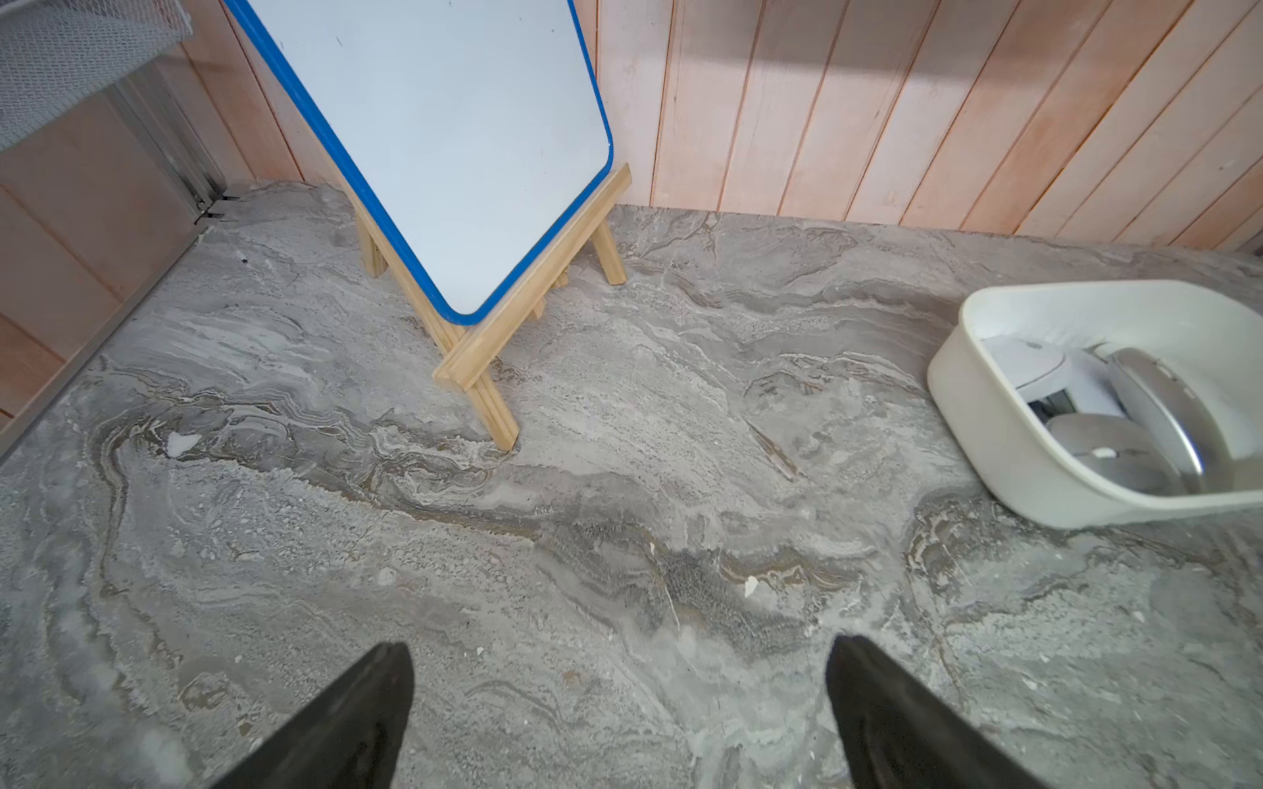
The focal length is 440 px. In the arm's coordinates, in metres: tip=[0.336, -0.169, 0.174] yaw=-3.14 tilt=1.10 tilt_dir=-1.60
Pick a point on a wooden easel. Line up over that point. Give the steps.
Wooden easel: pixel (471, 346)
Going straight down, the gripper lands at: (601, 708)
Gap right in the image ~ -0.077 m
Gap up in the image ~ 0.148 m
Image right, in the arm's axes = (cos(yaw), sin(yaw)) = (cos(-3.14), sin(-3.14)) = (-1.000, -0.002)
Image up, in the arm's axes = (-sin(yaw), cos(yaw)) = (0.002, -1.000)
Move = gap right * image right + gap up * image up = -0.077 * (-1.000, -0.002) + 0.148 * (0.002, -1.000) = (0.077, -0.148) m
New position = tip + move = (0.336, -0.169) + (0.077, -0.148) = (0.413, -0.317) m
Distance to move = sqrt(0.077**2 + (-0.148)**2) = 0.167 m
Lined up already (within 0.02 m)? 0.167 >= 0.02, so no
